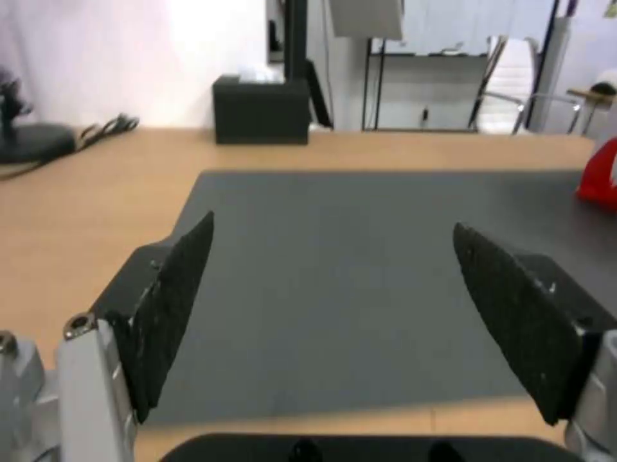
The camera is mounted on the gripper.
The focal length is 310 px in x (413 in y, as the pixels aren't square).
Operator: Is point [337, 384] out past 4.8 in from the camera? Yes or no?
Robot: Yes.
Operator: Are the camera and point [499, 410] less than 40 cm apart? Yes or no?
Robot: Yes.
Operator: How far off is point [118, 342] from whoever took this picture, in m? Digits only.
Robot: 0.076
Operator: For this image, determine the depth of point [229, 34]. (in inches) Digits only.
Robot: 28.5
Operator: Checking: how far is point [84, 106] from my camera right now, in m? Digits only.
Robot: 0.736
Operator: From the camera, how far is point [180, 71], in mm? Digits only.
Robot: 736
